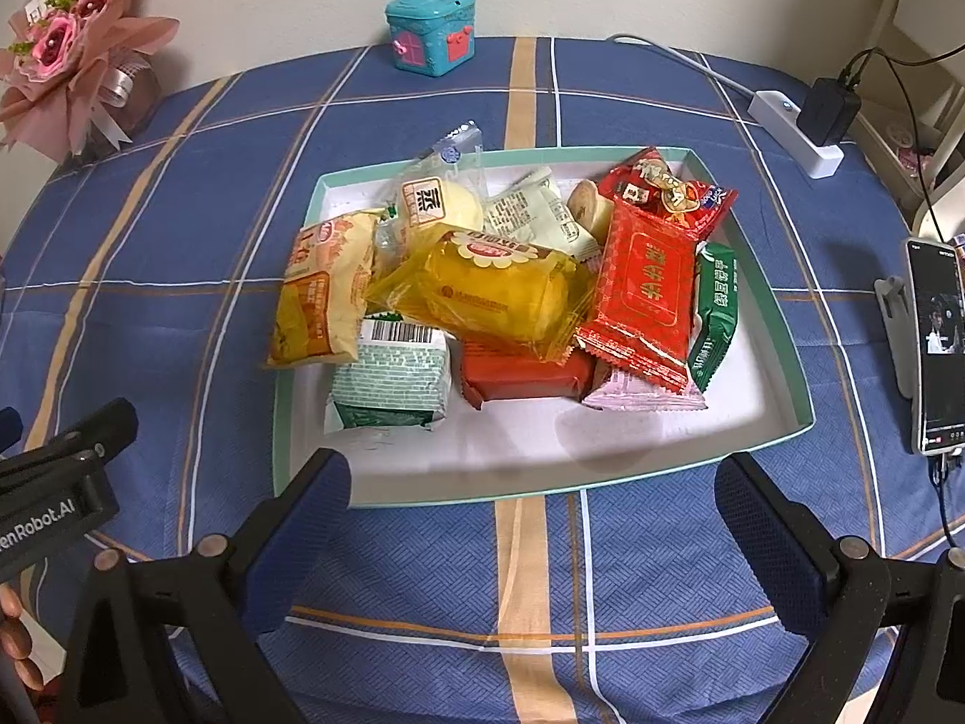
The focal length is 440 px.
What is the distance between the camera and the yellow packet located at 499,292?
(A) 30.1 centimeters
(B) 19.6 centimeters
B
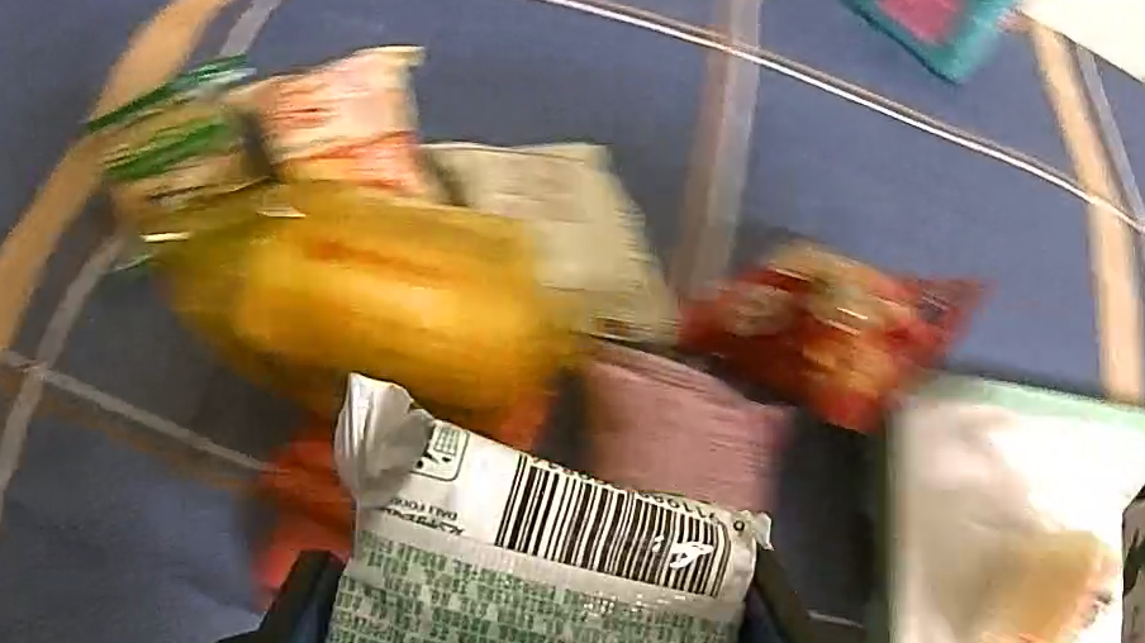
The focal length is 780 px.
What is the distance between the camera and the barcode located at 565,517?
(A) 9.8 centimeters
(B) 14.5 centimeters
A
